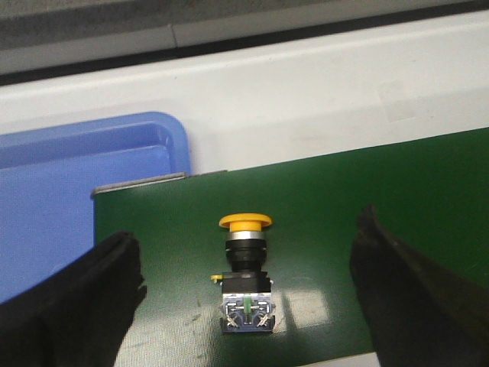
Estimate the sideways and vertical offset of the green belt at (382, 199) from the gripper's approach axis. right 0.107 m and down 0.050 m
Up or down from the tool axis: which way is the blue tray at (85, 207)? down
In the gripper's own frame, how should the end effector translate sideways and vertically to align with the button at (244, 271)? right 0.002 m and down 0.083 m
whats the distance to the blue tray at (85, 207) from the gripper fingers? 0.285 m
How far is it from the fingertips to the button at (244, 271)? 0.143 m
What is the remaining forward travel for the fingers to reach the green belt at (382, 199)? 0.161 m
